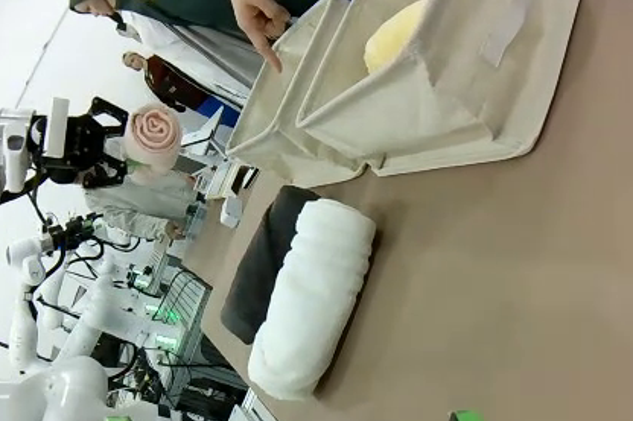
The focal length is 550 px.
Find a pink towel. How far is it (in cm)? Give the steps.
Location: (154, 132)
Opposite edges: (146, 164), (162, 105)
Size in the image = √((162 - 146)² + (164 - 105)²) = 61 px
True size ≈ 8.2 cm
Distance from the camera = focal length · true size / size in the image = 550 · 8.2 / 61 = 73.9 cm
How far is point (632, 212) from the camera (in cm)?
29.7
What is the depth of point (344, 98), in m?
0.467
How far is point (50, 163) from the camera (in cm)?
67.1
